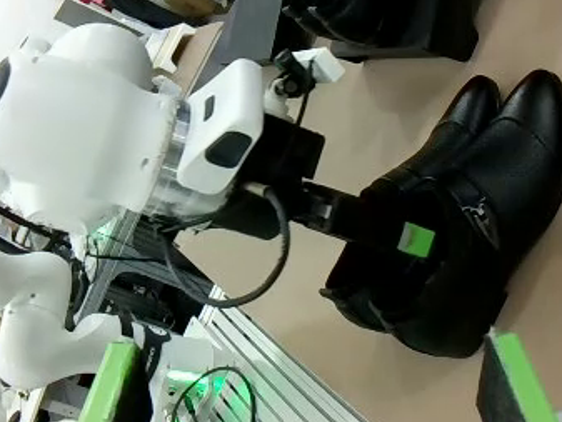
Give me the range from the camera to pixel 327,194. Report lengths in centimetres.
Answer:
45
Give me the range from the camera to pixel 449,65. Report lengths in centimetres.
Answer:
67
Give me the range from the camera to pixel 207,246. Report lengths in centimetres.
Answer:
101
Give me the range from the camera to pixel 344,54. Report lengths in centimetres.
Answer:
77
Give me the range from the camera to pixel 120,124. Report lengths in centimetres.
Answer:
38
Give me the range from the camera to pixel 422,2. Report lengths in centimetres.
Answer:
63
